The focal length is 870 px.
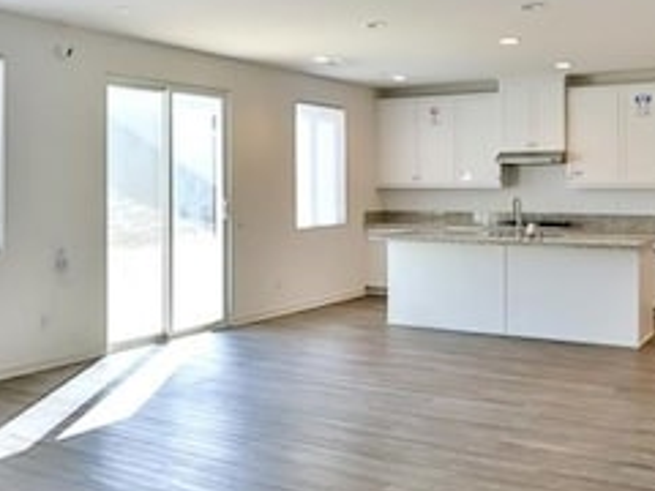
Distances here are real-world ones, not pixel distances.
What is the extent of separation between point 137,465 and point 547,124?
22.6 feet

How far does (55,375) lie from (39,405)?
844mm

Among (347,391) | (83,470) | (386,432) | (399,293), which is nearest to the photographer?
(83,470)

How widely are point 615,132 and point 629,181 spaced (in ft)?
1.74

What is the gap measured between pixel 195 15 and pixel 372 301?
4.96m

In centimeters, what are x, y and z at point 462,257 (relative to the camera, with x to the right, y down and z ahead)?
(118, 10, 821)

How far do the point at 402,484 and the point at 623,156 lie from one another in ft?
21.2

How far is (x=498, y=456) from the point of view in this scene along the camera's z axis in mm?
4506

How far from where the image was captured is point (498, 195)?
413 inches

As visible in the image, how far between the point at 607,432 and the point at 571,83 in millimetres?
5603

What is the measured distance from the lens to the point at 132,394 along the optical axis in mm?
5506

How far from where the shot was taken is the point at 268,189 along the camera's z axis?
8.60 meters

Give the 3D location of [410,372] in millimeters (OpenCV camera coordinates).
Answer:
(557, 892, 6412)

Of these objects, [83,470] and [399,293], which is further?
[399,293]

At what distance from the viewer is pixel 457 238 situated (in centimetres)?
815

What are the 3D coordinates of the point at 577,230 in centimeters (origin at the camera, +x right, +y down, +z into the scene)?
(264, -19, 994)

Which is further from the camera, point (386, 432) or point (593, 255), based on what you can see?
point (593, 255)

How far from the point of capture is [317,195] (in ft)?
31.7

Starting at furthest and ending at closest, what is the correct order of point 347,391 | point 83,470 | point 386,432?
point 347,391
point 386,432
point 83,470

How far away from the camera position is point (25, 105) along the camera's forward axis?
19.2ft

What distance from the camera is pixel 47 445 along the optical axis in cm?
436

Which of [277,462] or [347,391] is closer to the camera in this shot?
[277,462]

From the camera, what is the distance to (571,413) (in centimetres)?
540
